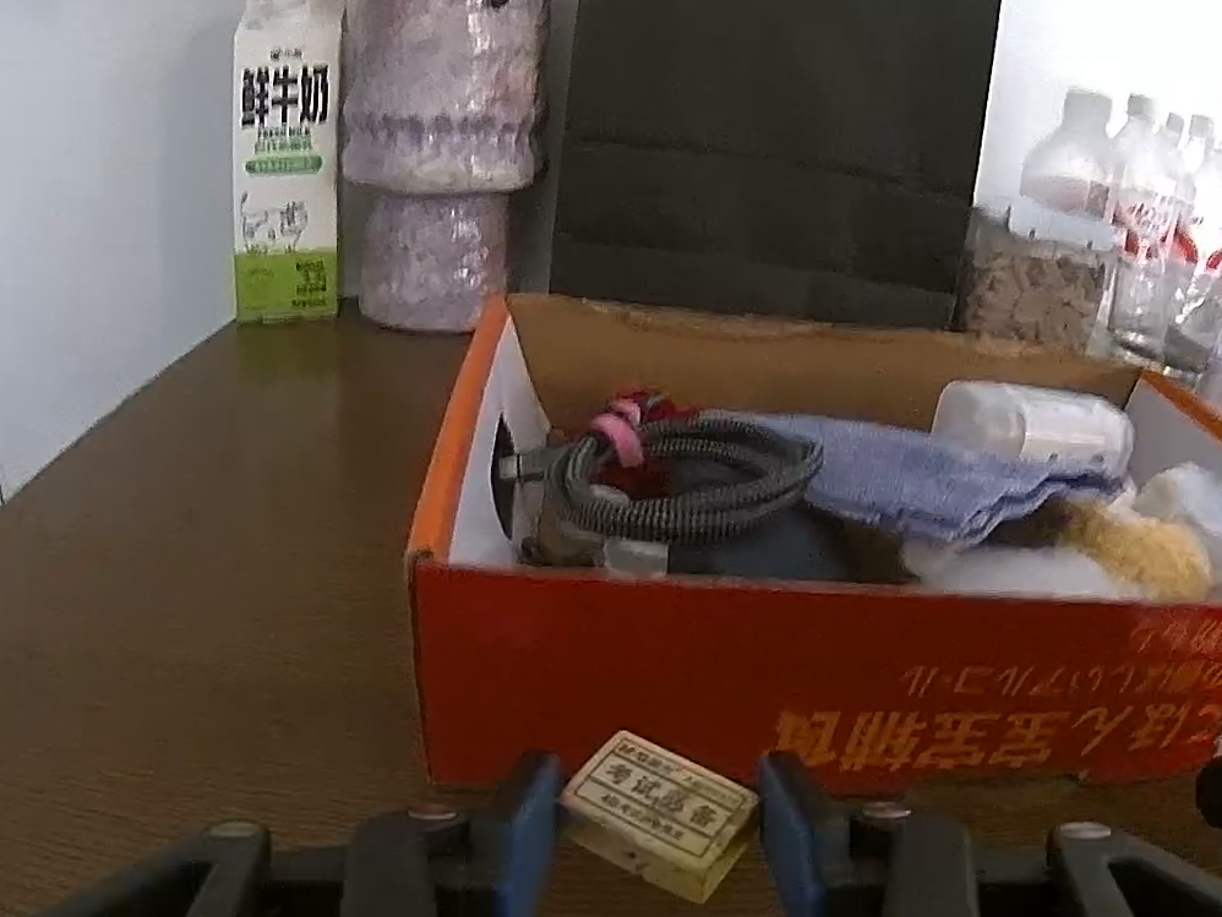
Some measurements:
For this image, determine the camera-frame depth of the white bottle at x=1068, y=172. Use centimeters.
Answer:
59.4 cm
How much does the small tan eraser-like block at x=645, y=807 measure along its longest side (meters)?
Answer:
0.029 m
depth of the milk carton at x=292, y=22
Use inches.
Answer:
18.8 in
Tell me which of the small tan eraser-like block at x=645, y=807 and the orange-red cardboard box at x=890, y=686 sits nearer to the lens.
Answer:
the small tan eraser-like block
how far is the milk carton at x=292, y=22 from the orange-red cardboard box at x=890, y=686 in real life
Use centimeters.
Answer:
53.6 cm
